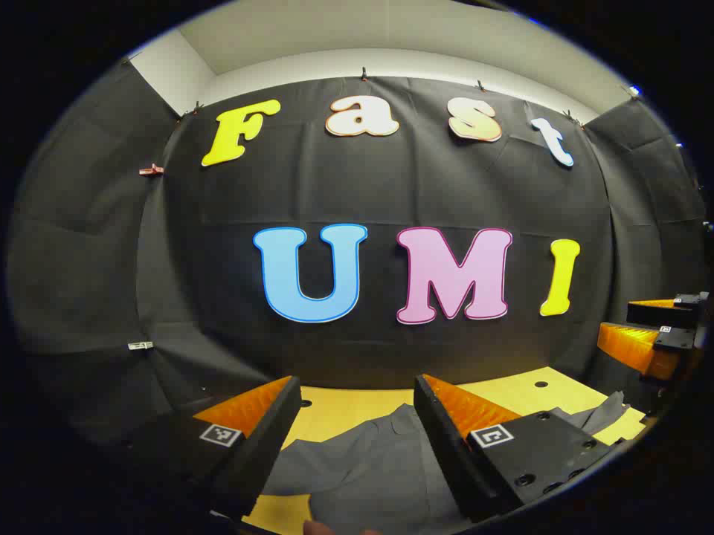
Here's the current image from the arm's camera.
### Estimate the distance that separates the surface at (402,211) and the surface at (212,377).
about 37.8 in

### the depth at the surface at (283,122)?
about 27.0 in

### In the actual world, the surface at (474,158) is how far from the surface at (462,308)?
about 21.9 in

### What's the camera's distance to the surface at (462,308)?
about 26.4 in

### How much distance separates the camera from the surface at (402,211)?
about 26.5 in

